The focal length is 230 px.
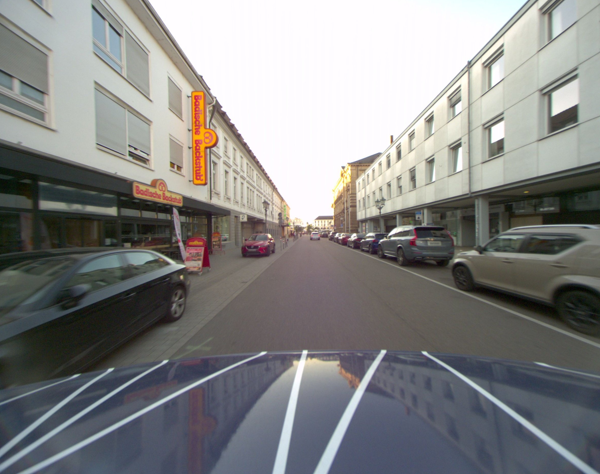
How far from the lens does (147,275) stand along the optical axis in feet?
12.9

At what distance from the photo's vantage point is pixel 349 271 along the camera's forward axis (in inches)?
369

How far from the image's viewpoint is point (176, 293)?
14.0 feet

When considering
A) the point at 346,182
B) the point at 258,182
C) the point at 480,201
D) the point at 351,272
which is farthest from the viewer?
the point at 346,182

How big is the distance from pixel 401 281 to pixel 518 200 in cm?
1369

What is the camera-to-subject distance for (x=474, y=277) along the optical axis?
17.2ft

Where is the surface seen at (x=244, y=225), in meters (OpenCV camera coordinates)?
(-7.79, -1.66, 33.35)

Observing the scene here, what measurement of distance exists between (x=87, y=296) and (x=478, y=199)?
17629 mm

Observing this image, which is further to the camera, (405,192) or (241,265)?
(405,192)

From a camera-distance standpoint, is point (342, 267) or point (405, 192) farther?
point (405, 192)

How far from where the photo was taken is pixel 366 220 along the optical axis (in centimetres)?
4215

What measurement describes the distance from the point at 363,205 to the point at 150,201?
3729 centimetres

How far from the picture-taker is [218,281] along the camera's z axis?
8576mm

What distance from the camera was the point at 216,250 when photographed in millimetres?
18339

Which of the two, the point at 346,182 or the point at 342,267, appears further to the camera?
the point at 346,182

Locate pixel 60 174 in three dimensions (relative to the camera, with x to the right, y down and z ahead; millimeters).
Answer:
(-5453, -1438, 5430)

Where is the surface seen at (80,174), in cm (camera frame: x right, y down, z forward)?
(-659, -188, 714)

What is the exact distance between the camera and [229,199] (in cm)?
2135

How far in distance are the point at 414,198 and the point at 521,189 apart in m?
10.2

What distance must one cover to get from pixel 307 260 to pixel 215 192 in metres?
9.89

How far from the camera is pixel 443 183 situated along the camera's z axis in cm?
1680

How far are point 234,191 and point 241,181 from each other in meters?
3.05

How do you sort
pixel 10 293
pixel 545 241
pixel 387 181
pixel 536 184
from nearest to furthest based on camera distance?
pixel 10 293 → pixel 545 241 → pixel 536 184 → pixel 387 181
